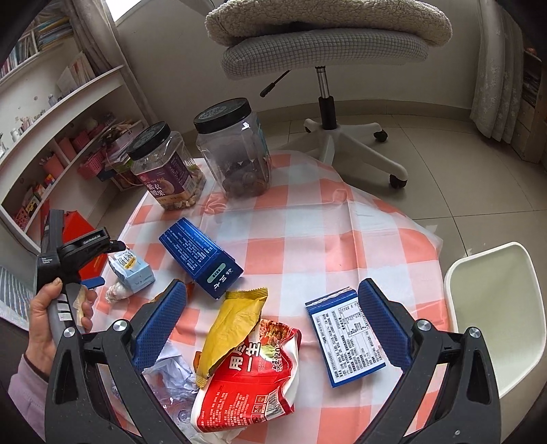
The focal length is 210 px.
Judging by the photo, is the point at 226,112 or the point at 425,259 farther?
the point at 226,112

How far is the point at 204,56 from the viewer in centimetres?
81.5

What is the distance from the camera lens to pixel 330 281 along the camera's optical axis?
247 millimetres

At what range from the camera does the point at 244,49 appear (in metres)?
0.276

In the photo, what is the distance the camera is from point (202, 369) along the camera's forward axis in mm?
155

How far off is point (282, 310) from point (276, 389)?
113 mm

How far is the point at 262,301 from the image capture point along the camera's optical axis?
219 millimetres

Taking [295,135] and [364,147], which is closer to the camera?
[364,147]

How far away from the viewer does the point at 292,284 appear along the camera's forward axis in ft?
0.845

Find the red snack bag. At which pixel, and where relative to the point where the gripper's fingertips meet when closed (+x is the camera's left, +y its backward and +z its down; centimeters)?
[254,386], offset (1.8, -1.6, 10.7)

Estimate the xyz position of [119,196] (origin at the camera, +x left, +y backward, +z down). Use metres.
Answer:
(1.067, -1.172, -0.189)

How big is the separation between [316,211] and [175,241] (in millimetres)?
216

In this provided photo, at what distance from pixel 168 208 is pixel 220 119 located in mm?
244

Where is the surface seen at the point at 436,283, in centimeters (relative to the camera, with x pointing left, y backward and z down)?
(-20.7, -20.0, 7.6)

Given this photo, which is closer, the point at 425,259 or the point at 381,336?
the point at 381,336

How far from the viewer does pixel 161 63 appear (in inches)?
31.91

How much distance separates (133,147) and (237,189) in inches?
8.36

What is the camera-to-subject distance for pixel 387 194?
2.057ft
